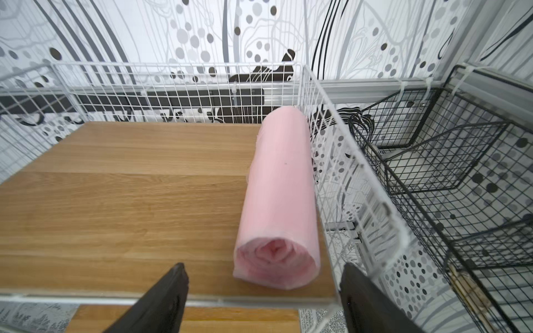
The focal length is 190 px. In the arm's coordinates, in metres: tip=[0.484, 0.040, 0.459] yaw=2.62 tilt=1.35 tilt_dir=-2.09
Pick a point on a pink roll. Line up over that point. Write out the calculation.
Pink roll: pixel (281, 195)
Where the gripper would land: (265, 287)
Gap right in the image: about 0.010 m
Gap up in the image: about 0.031 m
Image right, in the arm's axes = (cos(yaw), sin(yaw)) = (cos(2.62), sin(2.62)) = (-0.867, 0.498)
Image up, in the arm's axes = (-sin(yaw), cos(yaw)) = (-0.498, -0.867)
Move = gap right * image right + gap up * image up = 0.010 * (-0.867, 0.498) + 0.031 * (-0.498, -0.867) = (-0.024, -0.022) m
Target = tip + move = (0.484, 0.040) + (-0.024, -0.022) = (0.460, 0.018) m
Distance to move = sqrt((-0.024)^2 + (-0.022)^2) = 0.033 m
Lined up before the move (within 0.02 m)? 0.033 >= 0.02, so no
